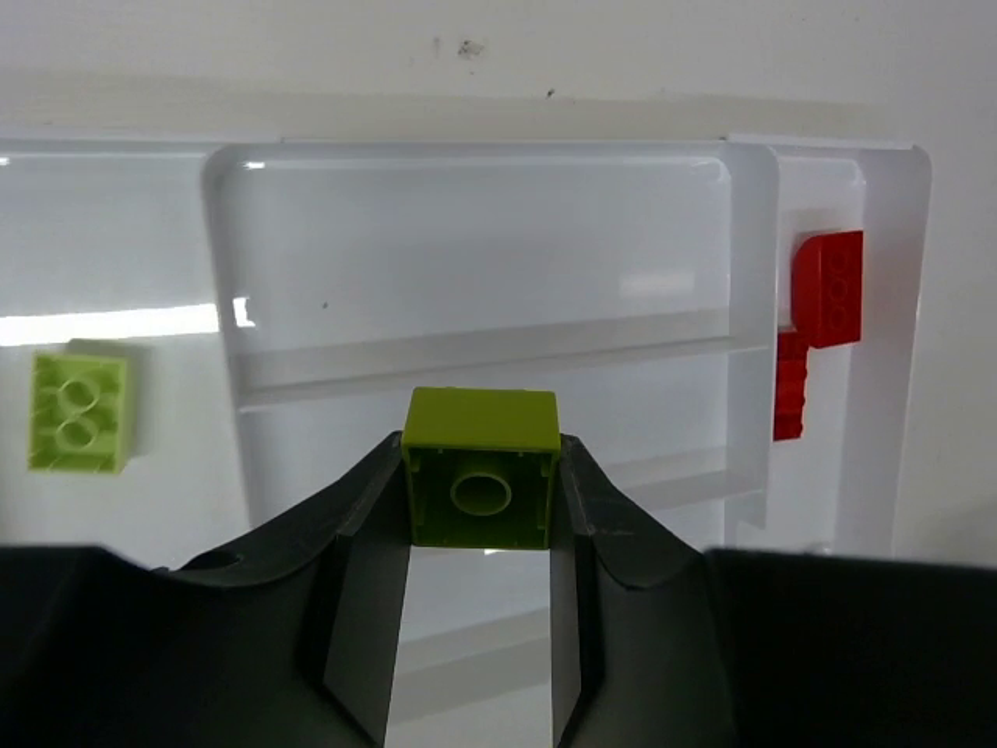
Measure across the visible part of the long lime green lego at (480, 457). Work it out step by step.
True size ≈ 3.5 cm
Endpoints: (478, 548), (482, 391)
Apparent size = √((482 - 478)² + (548 - 391)²) = 157 px
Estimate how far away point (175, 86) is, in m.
0.245
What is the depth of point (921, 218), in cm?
33.2
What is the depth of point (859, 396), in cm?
38.2
